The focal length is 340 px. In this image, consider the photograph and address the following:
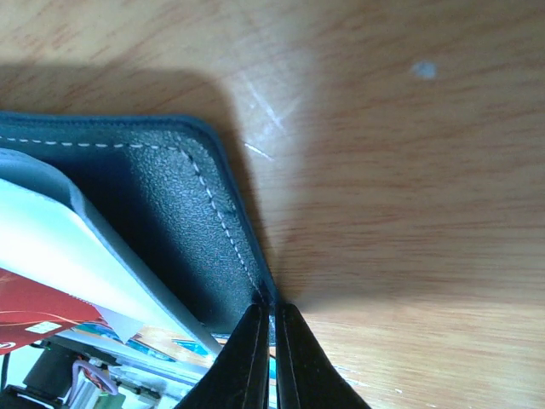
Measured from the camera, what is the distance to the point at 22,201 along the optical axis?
0.06 meters

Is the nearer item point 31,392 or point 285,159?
point 285,159

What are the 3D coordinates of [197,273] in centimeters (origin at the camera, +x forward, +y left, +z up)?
(8.5, 1.8, -1.8)

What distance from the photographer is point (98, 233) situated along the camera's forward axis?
63 millimetres

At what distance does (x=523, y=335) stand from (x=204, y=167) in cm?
7.1

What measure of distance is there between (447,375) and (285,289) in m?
0.06

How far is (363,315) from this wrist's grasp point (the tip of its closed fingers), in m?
0.03

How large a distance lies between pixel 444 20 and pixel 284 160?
0.03 meters

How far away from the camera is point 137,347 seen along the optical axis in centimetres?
29.7

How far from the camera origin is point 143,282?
0.249 feet

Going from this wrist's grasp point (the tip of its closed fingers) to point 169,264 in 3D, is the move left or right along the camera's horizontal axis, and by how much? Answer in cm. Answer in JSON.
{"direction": "left", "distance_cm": 2.6}

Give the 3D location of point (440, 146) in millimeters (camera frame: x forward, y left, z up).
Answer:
(38, -20, 6)

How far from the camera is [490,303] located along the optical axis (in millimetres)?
61

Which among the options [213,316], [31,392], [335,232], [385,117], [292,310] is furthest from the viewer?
[31,392]

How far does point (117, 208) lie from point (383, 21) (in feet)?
0.20

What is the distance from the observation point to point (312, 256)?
6.8 centimetres

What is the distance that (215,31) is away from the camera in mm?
35

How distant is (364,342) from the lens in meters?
0.10

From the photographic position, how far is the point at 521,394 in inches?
3.71

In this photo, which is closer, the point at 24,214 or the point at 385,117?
the point at 385,117

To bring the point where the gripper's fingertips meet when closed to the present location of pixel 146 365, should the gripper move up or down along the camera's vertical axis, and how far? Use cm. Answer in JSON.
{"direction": "down", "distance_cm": 16.5}

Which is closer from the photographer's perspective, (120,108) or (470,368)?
(120,108)

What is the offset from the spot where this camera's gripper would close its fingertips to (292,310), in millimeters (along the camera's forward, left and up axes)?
(-10, -5, 6)

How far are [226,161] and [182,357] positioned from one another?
0.26 m

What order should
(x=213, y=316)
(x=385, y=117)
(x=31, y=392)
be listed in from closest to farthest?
(x=385, y=117)
(x=213, y=316)
(x=31, y=392)

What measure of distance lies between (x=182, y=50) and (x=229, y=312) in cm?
8.1

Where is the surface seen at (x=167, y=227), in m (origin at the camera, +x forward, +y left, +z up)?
(0.070, 0.021, -0.005)
